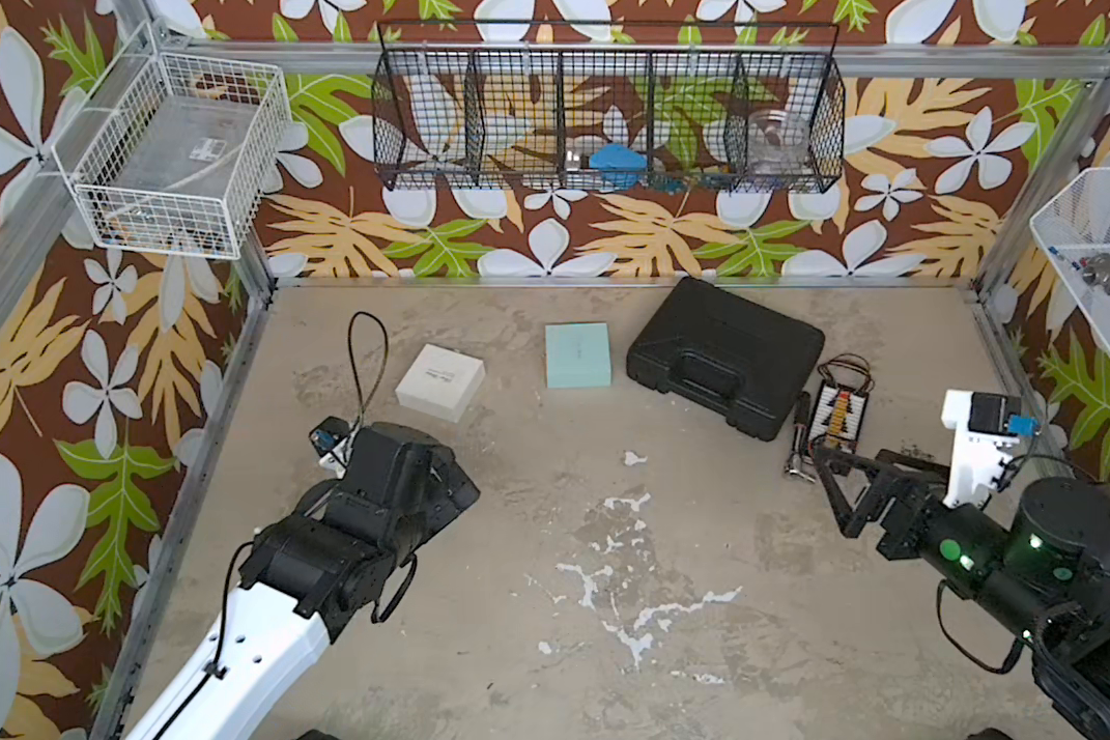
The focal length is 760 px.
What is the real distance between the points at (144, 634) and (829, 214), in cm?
110.2
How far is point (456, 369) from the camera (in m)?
1.090
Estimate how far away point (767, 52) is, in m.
0.938
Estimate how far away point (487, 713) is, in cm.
82.5
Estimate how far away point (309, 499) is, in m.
0.593
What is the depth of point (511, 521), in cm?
97.7
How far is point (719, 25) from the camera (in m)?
0.936
